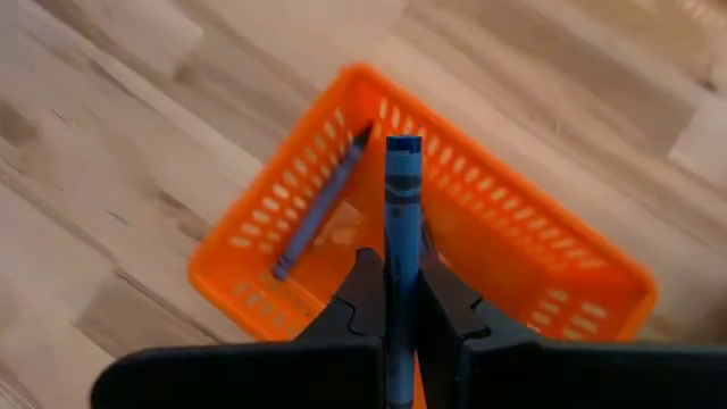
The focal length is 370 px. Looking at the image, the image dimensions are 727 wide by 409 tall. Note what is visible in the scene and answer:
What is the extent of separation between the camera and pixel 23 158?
0.21 metres

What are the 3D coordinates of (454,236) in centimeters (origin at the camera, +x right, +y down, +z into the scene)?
(4.5, 1.7, 19.7)

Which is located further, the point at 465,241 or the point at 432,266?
the point at 465,241

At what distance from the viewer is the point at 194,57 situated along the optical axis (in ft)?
0.70

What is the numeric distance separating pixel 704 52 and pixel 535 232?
0.513ft

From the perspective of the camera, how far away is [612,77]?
207 millimetres

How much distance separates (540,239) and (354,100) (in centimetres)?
10.4

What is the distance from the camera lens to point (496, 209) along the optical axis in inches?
6.82

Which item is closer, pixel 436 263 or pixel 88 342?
pixel 436 263

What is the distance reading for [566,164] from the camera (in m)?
0.20

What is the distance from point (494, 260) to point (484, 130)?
0.07 metres

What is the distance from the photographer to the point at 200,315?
7.82 inches

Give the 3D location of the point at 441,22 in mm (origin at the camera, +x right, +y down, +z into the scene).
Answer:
(41, -105, 212)

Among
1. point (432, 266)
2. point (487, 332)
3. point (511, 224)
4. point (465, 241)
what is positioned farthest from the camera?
point (465, 241)

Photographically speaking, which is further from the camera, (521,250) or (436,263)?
(521,250)

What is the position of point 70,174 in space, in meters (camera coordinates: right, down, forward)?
(-0.171, -0.017, 0.208)

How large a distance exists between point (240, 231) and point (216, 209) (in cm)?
5.7

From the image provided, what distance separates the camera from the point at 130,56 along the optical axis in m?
0.21

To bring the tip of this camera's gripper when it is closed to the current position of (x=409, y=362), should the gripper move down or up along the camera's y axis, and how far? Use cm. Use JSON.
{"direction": "down", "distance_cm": 1.9}

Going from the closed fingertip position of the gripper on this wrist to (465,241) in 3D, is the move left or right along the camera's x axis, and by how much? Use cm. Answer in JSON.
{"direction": "right", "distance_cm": 4.0}

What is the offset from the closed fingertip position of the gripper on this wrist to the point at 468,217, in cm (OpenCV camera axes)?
(4.1, -1.2, 8.6)

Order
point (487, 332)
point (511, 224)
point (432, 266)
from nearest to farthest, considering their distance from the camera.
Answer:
point (487, 332) → point (432, 266) → point (511, 224)

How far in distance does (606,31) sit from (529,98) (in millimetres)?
60

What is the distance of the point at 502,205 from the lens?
16.6 cm

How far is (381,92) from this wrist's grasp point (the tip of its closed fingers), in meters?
0.08

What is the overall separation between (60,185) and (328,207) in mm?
155

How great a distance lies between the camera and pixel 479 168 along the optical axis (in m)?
0.15
